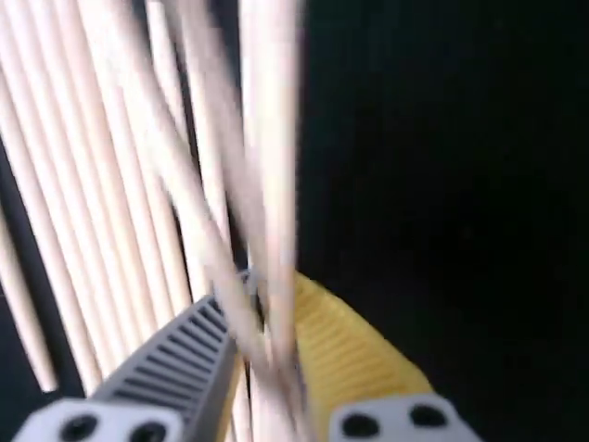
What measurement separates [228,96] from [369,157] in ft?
0.121

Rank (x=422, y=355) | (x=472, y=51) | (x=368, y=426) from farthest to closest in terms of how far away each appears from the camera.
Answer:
(x=422, y=355) → (x=472, y=51) → (x=368, y=426)

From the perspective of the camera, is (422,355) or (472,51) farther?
(422,355)

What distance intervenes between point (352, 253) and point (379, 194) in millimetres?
18

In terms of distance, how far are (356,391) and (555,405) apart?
90 mm

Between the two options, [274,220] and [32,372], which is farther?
[32,372]

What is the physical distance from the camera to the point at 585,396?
133mm

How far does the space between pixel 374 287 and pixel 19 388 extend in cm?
11.7

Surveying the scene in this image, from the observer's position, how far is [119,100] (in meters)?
0.098

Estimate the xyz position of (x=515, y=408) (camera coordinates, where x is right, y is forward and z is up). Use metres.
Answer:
(0.069, 0.135, -0.059)

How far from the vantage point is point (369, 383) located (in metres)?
0.085

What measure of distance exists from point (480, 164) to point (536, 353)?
0.063 meters

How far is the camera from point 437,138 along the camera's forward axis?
10.2 centimetres

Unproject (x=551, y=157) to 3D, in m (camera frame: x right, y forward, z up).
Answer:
(0.062, 0.103, 0.015)

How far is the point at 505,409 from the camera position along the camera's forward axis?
13.5 centimetres

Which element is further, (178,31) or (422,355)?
(422,355)

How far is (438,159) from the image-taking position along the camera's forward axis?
0.104 meters

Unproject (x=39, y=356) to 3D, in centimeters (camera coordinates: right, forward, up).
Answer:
(-7.8, 12.9, -4.2)

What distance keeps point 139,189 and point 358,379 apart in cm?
7.1

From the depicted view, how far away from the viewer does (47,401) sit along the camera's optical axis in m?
0.137

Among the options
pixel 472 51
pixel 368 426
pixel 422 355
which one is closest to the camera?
pixel 368 426

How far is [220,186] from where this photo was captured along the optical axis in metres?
0.108

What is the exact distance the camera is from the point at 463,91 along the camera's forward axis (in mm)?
98
